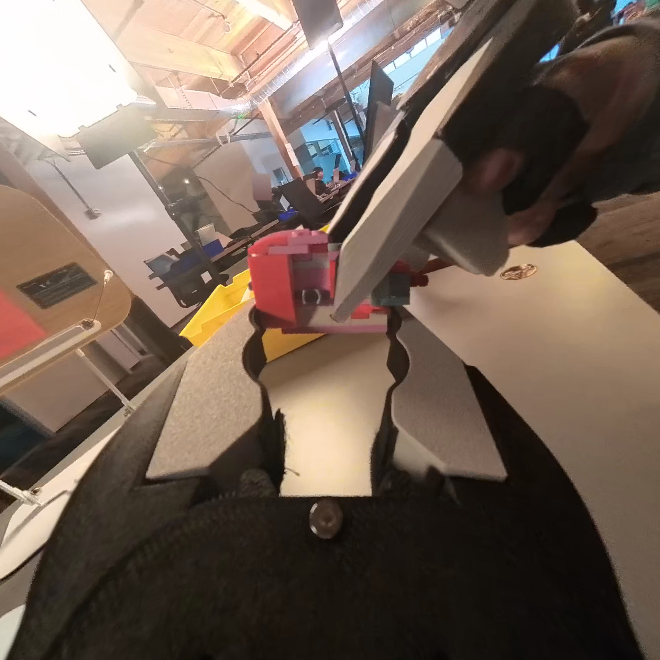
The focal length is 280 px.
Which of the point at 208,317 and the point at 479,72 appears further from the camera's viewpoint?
the point at 208,317

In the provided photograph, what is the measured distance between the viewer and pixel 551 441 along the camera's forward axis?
16.1 cm

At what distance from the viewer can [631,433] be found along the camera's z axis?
0.481 feet

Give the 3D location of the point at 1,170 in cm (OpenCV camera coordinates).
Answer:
(-242.8, -117.9, 204.5)

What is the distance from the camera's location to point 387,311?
4.76 inches

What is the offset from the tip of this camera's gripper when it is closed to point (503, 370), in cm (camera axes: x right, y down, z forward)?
(13.6, 4.7, 6.5)

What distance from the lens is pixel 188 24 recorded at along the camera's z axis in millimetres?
3860

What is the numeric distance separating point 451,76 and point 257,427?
0.152 m

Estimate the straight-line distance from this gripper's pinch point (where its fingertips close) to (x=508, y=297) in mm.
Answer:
232

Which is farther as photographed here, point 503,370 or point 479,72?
point 503,370

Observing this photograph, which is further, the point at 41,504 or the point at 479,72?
the point at 41,504

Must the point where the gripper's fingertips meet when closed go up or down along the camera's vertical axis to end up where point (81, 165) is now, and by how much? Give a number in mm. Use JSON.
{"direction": "up", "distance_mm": 2465}

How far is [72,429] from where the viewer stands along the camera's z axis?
283.0cm

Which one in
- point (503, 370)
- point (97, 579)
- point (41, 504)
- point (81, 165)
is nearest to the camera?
point (97, 579)

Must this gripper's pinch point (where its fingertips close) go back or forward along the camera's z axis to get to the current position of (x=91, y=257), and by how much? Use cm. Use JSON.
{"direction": "forward", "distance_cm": 25.3}

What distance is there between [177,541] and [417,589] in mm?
40

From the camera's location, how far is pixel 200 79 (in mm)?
4751

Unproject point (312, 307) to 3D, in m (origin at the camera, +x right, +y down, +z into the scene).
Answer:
(-0.007, -0.010, 0.119)

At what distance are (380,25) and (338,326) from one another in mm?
6577

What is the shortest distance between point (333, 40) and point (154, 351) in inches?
220.34

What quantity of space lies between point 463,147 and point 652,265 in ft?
5.568

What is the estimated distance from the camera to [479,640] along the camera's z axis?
0.124 ft

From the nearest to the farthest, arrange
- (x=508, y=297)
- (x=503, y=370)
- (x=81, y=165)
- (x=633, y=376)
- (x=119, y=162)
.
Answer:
(x=633, y=376) < (x=503, y=370) < (x=508, y=297) < (x=81, y=165) < (x=119, y=162)

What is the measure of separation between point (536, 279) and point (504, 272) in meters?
0.042

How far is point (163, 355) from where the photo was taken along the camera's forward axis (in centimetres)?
274.2

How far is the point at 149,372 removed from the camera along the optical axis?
3.282m

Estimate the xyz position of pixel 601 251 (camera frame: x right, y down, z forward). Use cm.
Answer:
(135.3, -39.3, 137.8)
